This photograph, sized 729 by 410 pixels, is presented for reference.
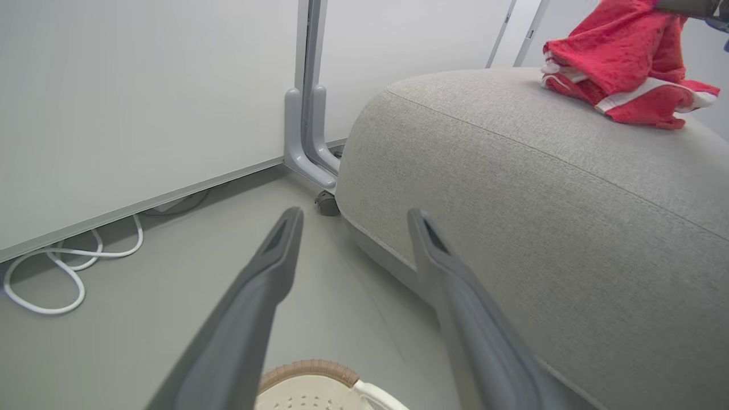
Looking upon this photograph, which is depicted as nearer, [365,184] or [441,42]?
[365,184]

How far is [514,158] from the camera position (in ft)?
0.950

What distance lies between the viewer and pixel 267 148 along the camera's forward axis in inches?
24.88

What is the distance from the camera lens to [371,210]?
42.7 cm

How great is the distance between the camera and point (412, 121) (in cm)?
35.3

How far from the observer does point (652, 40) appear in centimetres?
30.9

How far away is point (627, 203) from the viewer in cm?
24.1

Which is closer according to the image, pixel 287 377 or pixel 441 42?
pixel 287 377

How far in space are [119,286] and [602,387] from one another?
0.662 metres

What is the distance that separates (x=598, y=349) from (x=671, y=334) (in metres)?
0.064

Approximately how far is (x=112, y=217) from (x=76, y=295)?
0.128 m

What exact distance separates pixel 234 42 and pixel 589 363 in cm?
65.9

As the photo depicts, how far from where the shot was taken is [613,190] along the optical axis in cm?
24.7

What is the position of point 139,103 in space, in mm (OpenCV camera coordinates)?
(-337, -140, 402)

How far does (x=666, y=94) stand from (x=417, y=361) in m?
0.469

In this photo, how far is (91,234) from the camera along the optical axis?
482 mm

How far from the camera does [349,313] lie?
467 mm

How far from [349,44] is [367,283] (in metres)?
0.550

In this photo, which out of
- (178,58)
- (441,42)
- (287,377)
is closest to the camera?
(287,377)

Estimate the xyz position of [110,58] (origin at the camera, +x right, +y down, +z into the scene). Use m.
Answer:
(-0.339, -0.184, 0.350)

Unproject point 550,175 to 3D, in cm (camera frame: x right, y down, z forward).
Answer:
(18.2, -2.1, 27.1)

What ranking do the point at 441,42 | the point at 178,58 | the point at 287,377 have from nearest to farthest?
1. the point at 287,377
2. the point at 178,58
3. the point at 441,42

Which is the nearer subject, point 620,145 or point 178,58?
point 620,145
